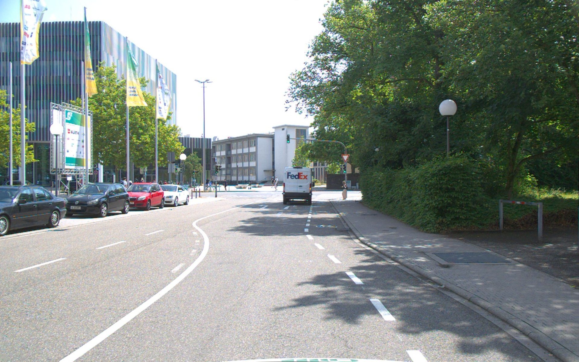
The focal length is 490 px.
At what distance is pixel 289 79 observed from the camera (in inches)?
1383

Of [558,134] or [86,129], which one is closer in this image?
[558,134]

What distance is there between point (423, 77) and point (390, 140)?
132 inches

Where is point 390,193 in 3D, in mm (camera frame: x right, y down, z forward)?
(4390, 655, 22072)

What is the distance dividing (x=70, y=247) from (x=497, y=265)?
375 inches

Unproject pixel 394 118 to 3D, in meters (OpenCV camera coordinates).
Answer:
(4.88, -2.77, 23.67)

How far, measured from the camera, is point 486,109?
17.2 meters

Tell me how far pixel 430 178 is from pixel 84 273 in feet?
32.2

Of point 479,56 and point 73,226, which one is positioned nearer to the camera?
point 479,56

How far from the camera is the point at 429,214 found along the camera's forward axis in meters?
14.4

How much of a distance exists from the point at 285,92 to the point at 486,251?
28.2 m

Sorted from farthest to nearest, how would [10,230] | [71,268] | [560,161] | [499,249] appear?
1. [560,161]
2. [10,230]
3. [499,249]
4. [71,268]

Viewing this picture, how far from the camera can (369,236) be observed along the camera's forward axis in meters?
13.6

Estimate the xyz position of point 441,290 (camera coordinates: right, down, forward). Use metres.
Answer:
(2.10, 1.54, 6.96)

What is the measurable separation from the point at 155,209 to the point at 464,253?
884 inches

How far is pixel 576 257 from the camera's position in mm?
9168

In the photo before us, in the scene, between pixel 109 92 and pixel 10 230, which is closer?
pixel 10 230

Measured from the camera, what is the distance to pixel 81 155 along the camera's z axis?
90.7 feet

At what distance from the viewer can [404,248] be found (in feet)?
36.0

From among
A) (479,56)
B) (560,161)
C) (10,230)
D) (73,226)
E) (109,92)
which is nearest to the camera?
(479,56)

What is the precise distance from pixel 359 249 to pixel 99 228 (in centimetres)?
997

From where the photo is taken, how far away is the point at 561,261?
8863mm

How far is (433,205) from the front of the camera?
14.5 m
